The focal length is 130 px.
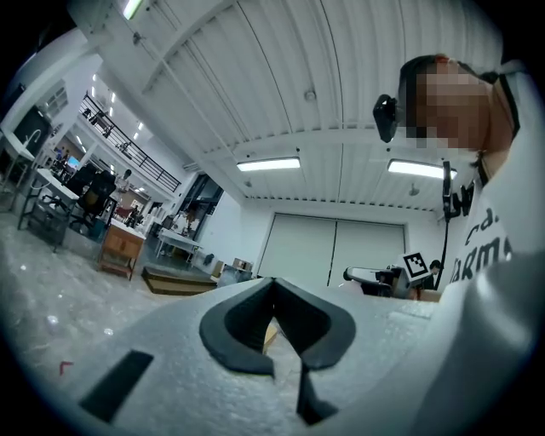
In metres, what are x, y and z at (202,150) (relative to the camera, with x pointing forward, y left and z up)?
(2.606, 1.655, 1.480)

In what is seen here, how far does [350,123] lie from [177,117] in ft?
9.973

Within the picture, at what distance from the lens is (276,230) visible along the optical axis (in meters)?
3.684

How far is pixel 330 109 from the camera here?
1278 millimetres

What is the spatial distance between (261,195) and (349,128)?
292.5 centimetres

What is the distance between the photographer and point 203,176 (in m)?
5.058

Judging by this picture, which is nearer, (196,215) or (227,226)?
(227,226)

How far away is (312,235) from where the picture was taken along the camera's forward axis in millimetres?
3247

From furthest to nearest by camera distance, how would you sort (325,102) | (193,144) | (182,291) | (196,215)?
(196,215) → (193,144) → (182,291) → (325,102)

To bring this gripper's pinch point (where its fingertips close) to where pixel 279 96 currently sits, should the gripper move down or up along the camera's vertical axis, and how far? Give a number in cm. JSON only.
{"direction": "up", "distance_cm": 155.7}

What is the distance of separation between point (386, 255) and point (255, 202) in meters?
3.964

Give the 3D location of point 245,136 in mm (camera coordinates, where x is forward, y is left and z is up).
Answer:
(2059, 485, 1368)

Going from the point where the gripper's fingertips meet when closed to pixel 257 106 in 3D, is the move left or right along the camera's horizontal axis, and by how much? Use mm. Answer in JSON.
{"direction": "left", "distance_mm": 225}

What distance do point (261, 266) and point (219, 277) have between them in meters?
1.281

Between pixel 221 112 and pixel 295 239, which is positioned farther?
pixel 295 239

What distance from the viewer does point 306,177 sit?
2611mm

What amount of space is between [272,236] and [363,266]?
2465 millimetres

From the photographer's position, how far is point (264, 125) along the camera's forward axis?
1.769m

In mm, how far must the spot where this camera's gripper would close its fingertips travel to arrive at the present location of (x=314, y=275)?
3147

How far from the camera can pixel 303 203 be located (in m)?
3.483

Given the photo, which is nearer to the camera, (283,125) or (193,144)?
(283,125)

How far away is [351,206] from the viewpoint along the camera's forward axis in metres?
2.944

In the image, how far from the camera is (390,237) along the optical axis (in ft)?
8.089

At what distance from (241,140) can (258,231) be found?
2.395 m

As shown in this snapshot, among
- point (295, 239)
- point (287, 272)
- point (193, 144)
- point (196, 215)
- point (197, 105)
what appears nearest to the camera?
point (197, 105)

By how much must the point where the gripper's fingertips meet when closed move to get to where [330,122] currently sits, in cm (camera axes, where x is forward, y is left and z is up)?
(132.9, -77.7, 129.4)

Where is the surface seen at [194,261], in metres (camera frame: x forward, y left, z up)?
(3.654, 2.548, -1.554)
